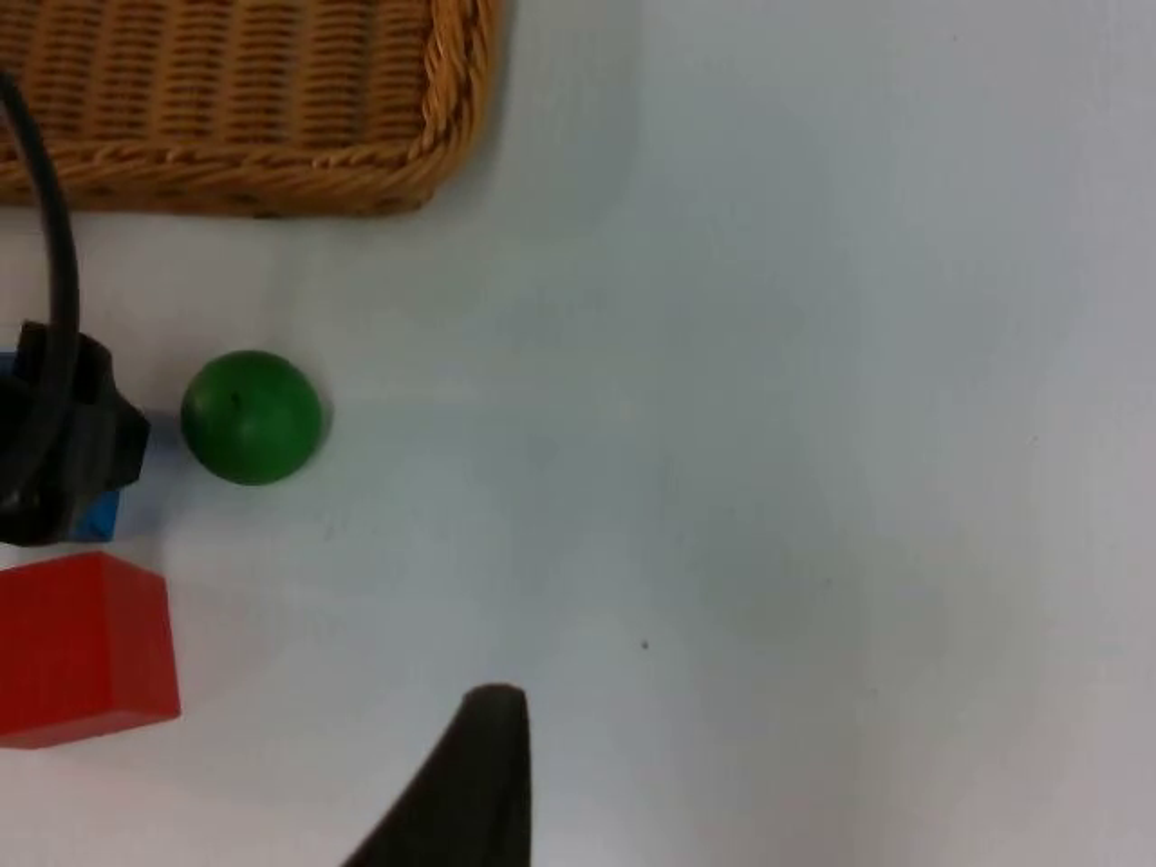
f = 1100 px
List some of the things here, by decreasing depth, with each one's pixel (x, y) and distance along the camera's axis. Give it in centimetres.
brown wicker basket: [248, 107], 41.3 cm
green ball: [251, 418], 34.9 cm
red cube: [87, 651], 31.8 cm

